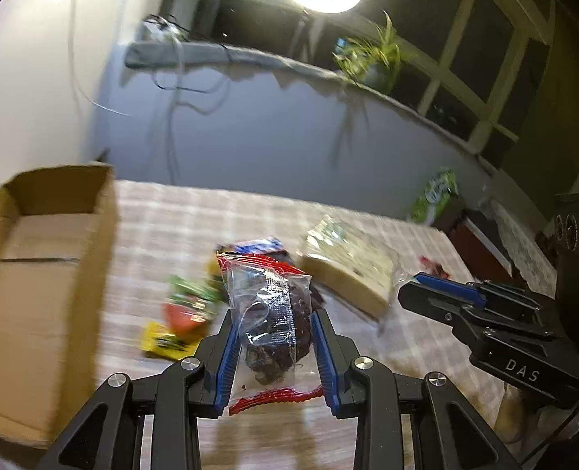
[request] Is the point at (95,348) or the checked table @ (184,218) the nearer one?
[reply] The point at (95,348).
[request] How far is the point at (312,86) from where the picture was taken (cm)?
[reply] 60.4 cm.
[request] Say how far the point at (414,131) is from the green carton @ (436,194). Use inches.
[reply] 10.0 in.
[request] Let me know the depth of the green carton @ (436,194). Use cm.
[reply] 83.1 cm.
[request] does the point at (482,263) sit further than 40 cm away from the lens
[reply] Yes.
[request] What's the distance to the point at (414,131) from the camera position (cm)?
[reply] 73.6 cm.
